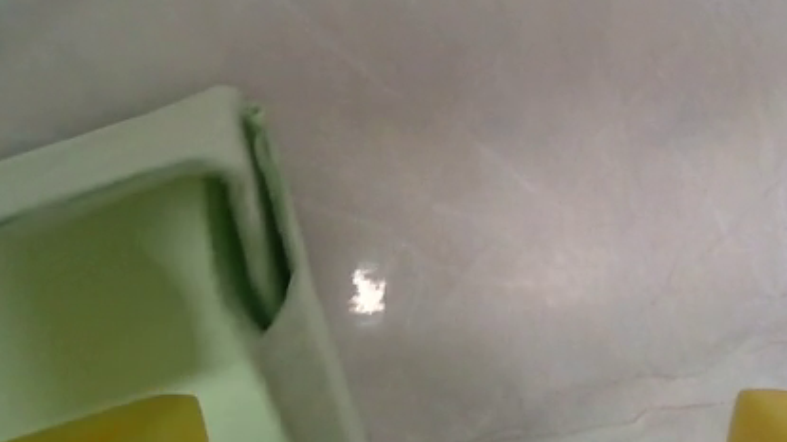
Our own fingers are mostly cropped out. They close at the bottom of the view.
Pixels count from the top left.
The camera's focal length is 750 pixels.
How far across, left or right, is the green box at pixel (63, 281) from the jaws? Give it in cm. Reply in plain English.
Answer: 5 centimeters left.
